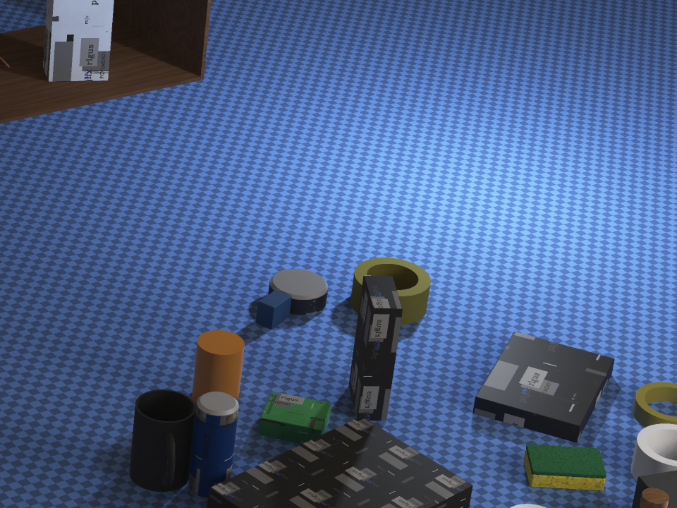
Looking at this photo, what's the depth of the mug at (162, 440)? Approx. 3.16 metres.
What is the distance between the camera and the can at (301, 291)? Approx. 3.61 metres.
Please tell me the depth of the spot at (314, 432) as seen from the camera. Approx. 3.31 metres.
How far off is the can at (301, 291) from the spot at (238, 478)? Approx. 0.52 metres.
Is the spot at (654, 123) more in the foreground than the box at (375, 347)? (yes/no) No.
Less than 1.5 metres from the camera: is that where the spot at (374, 298) is? (yes/no) No.
How far into the scene is the spot at (243, 411), counting from the camera? Approx. 3.38 metres.
depth of the spot at (32, 442) Approx. 3.26 metres.
